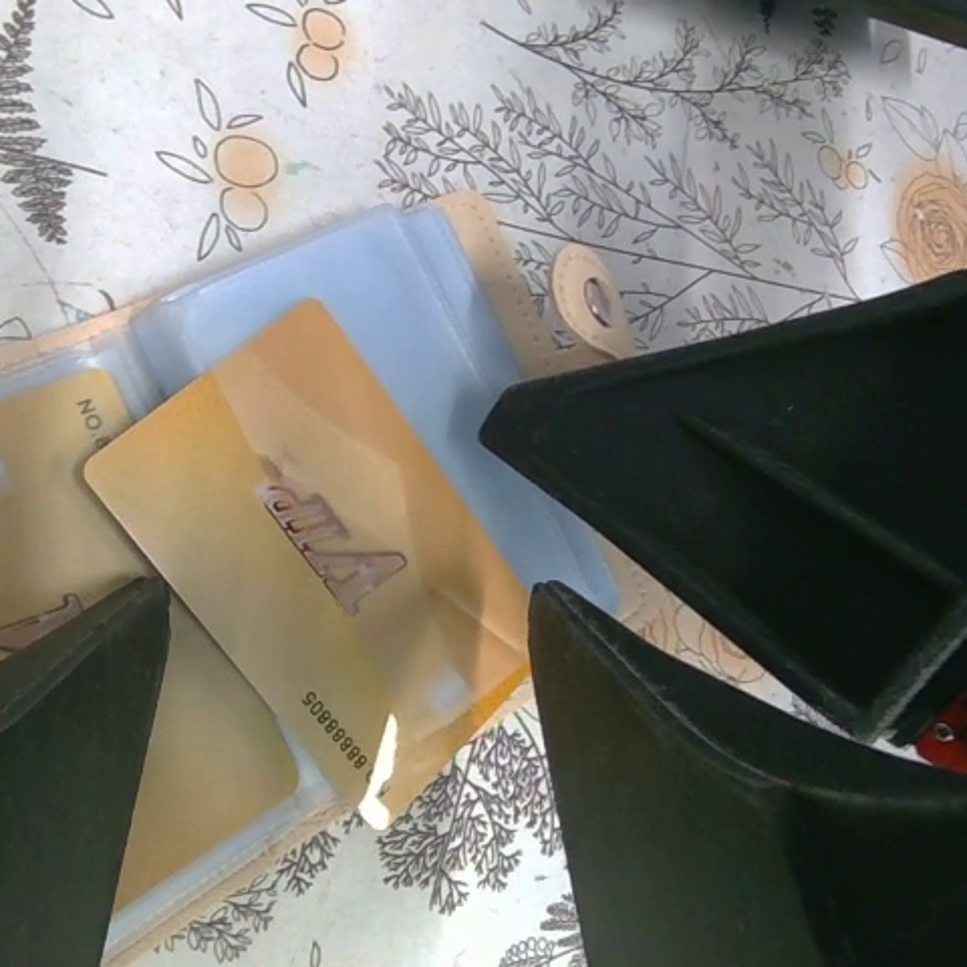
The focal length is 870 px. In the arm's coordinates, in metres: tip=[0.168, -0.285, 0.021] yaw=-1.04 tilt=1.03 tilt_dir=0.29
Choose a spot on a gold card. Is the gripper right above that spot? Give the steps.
Gold card: pixel (279, 492)
Where the gripper would land: (326, 600)
Offset right in the picture ≈ -0.010 m
Offset up in the picture ≈ 0.020 m
Picture right, in the arm's axes = (cos(yaw), sin(yaw)) = (cos(-1.04), sin(-1.04)) = (0.506, -0.862)
Picture up, in the arm's axes = (-sin(yaw), cos(yaw)) = (0.862, 0.506)
Move = offset right × picture right + offset up × picture up = -0.010 × (0.506, -0.862) + 0.020 × (0.862, 0.506) = (0.012, 0.019) m
Goal = tip + move = (0.168, -0.285) + (0.012, 0.019) = (0.180, -0.266) m
Length of the move = √(0.012² + 0.019²) = 0.022 m
Lined up (within 0.02 m)? 0.022 ≥ 0.02, so no
